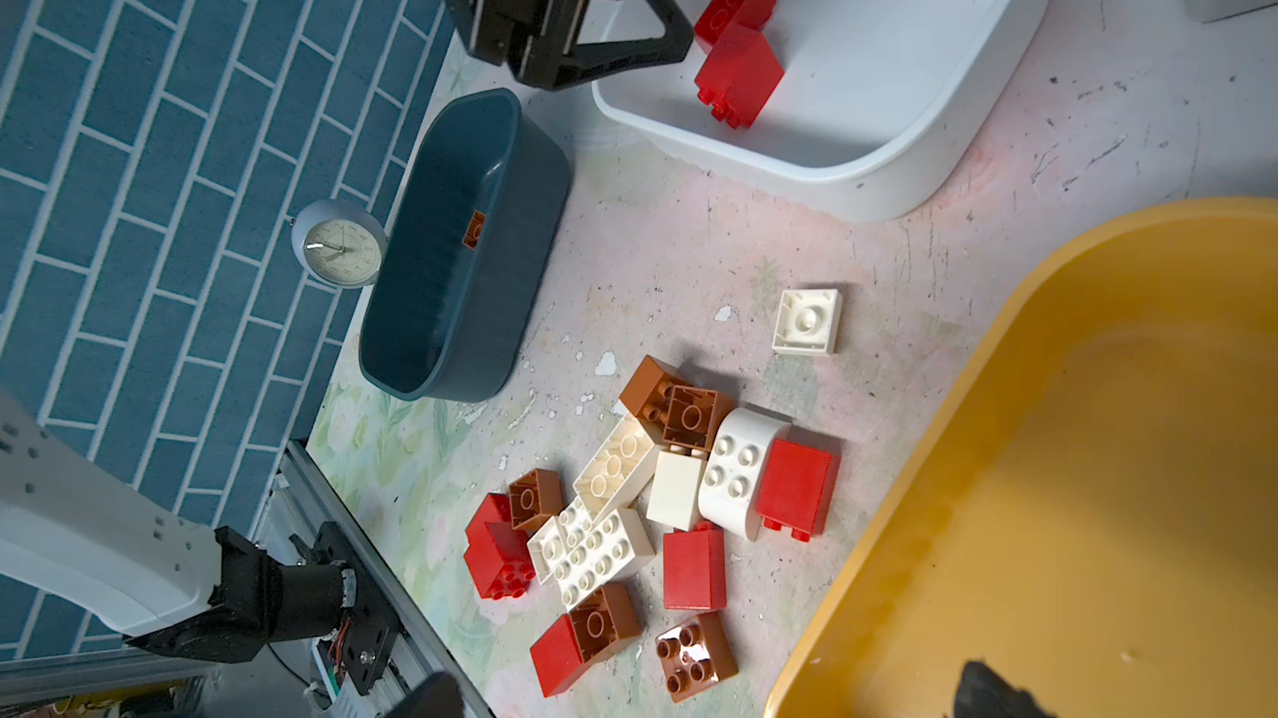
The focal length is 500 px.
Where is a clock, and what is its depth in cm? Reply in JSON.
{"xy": [337, 235], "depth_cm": 54.0}
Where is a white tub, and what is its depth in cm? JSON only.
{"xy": [902, 24], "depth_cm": 27.9}
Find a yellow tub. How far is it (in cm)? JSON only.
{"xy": [1135, 532], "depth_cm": 18.5}
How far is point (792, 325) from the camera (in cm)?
27.9
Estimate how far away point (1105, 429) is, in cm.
19.5
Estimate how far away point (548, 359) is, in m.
0.406
